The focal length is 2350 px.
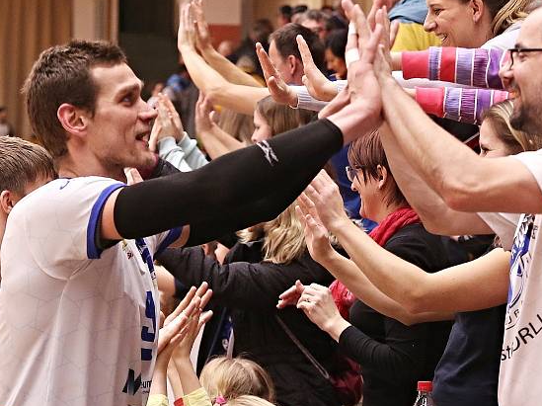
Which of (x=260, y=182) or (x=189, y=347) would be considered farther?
(x=189, y=347)

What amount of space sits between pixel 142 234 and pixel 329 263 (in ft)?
6.25

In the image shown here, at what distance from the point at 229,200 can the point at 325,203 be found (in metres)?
1.68

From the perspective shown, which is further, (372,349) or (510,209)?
(372,349)

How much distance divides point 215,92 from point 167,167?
994 millimetres

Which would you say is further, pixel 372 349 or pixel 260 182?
pixel 372 349

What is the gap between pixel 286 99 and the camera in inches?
261

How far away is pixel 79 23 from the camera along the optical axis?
35.5 m

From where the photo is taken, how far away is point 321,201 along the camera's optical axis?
6195 millimetres

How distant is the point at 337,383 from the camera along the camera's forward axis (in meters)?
8.14

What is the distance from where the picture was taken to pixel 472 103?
6425mm

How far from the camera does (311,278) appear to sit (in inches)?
323

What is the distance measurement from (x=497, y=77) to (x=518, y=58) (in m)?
1.52

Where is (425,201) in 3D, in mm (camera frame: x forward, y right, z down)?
(5629, 371, -5)

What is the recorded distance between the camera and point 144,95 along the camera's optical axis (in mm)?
30689

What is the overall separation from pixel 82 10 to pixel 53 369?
30.8m

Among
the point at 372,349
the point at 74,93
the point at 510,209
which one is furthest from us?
the point at 372,349

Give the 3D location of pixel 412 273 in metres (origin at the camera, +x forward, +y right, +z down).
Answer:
(5.69, 0.34, 0.17)

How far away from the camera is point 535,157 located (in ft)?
14.5

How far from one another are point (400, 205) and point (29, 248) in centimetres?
227

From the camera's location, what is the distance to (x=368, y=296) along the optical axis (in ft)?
21.1

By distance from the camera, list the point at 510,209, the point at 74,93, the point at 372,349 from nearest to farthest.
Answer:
the point at 510,209 → the point at 74,93 → the point at 372,349

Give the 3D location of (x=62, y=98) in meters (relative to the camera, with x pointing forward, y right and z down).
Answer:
(5.53, -0.49, -0.25)
